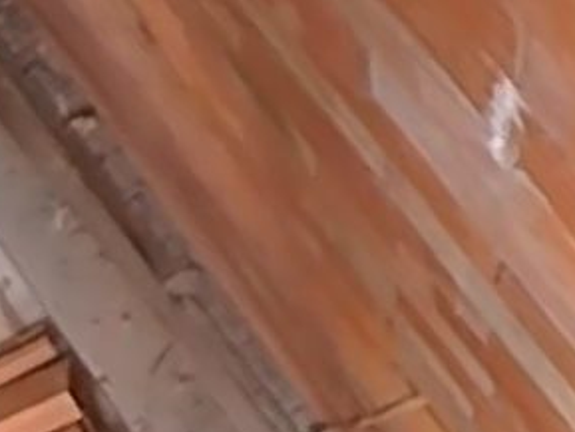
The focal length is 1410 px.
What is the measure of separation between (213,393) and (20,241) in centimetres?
49.6

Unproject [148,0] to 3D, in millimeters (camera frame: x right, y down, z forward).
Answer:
(-134, -208, 1411)

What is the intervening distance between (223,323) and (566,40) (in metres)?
2.055

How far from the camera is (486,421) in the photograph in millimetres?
1126

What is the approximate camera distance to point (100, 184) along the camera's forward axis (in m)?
2.259

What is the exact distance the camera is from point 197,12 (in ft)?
3.850

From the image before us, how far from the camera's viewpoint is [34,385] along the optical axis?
5.022ft

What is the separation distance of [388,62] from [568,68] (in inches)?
8.94

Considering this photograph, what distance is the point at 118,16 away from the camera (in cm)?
176.5

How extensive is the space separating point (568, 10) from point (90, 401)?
1084 millimetres

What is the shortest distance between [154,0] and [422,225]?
58.6cm

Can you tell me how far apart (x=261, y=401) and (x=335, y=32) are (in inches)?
69.74

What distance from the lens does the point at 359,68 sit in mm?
839

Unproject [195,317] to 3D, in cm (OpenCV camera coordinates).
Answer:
(-16.6, 18.5, 257.6)

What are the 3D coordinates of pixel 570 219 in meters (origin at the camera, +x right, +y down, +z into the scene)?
(0.130, 0.002, 0.645)

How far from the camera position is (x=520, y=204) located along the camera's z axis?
71.5cm

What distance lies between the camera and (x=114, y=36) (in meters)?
1.805

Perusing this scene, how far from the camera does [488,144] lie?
2.258 ft
